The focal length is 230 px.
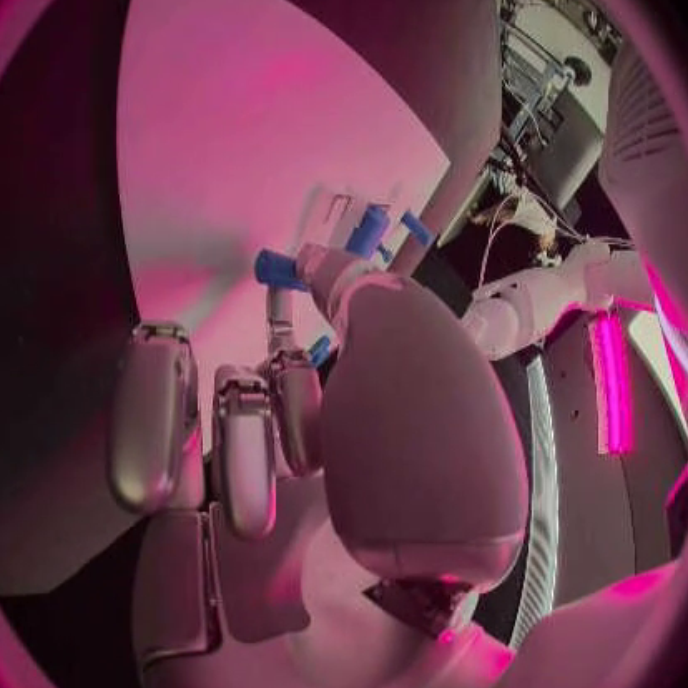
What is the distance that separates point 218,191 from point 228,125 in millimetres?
25

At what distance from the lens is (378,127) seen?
0.129m

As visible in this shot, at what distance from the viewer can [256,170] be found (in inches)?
3.54

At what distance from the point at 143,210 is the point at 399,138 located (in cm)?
18.5

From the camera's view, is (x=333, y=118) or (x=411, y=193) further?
(x=411, y=193)

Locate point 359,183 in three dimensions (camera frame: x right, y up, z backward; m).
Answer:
(0.014, 0.101, -0.160)

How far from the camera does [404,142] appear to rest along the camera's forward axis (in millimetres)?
164

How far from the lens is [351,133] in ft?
0.387

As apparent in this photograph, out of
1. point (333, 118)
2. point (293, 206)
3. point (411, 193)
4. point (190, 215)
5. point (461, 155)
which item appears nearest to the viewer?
point (190, 215)

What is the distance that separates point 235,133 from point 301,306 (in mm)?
163

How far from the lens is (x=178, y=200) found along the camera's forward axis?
0.068 meters

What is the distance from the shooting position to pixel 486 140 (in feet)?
1.214

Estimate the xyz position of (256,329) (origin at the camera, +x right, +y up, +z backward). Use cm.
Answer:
(-7.5, 1.0, -18.4)

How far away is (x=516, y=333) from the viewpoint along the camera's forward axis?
337 millimetres

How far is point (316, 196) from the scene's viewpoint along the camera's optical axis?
0.135 meters

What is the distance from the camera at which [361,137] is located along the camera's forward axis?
0.126 meters

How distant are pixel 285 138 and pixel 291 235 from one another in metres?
0.058

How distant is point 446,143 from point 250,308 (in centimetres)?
28.9

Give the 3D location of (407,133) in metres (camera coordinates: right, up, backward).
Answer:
(0.059, 0.146, -0.159)

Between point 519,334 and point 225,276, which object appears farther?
point 519,334

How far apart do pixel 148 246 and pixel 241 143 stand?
0.176 ft

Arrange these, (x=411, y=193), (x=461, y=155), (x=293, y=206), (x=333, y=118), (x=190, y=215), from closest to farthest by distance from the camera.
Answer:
(x=190, y=215) < (x=333, y=118) < (x=293, y=206) < (x=411, y=193) < (x=461, y=155)

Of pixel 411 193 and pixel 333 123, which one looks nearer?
pixel 333 123
